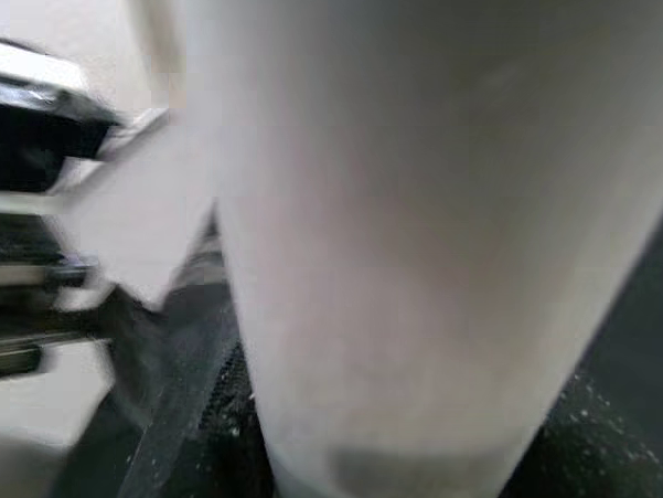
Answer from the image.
Query: Report the depth value at the spot at x=641, y=35.
Result: 38 millimeters.
Query: Camera-to-spot at x=532, y=314 range?
Result: 55 millimeters.
Query: how far is the spot at x=504, y=198 from the spot at x=310, y=224 in real life
Result: 21 millimeters.
Query: Give the 3D distance separating the spot at x=526, y=7 and the spot at x=641, y=35.
Result: 10 millimeters.
Query: What is the depth value of the spot at x=504, y=198?
Result: 46 millimeters.
Query: Let me know the depth of the spot at x=310, y=224.
Result: 52 millimeters.
